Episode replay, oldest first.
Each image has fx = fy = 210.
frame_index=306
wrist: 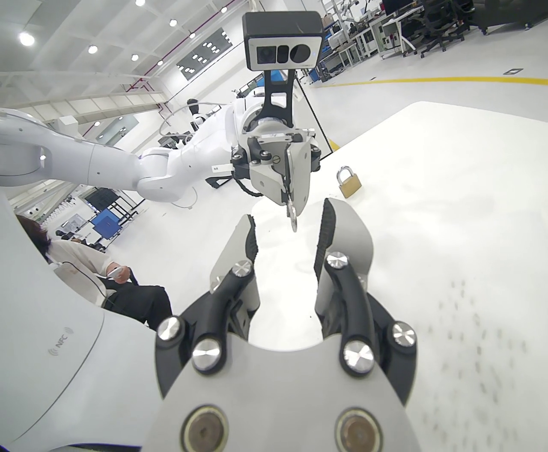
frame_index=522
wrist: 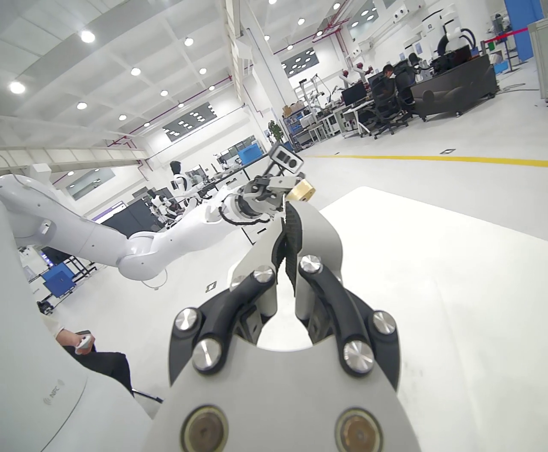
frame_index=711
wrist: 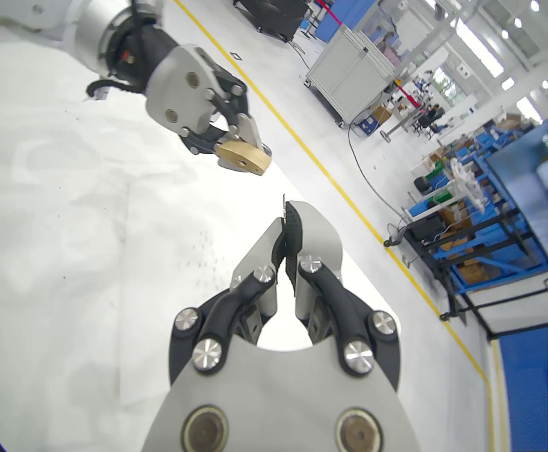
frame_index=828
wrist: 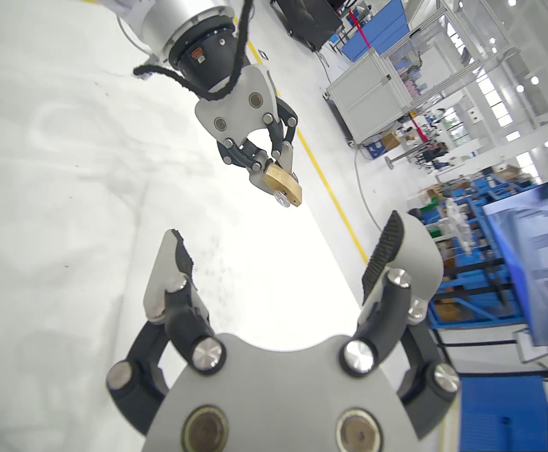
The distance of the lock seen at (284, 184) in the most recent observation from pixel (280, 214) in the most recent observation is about 0.273 m.
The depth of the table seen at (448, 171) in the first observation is 0.337 m.
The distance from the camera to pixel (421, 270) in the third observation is 2.292 m.
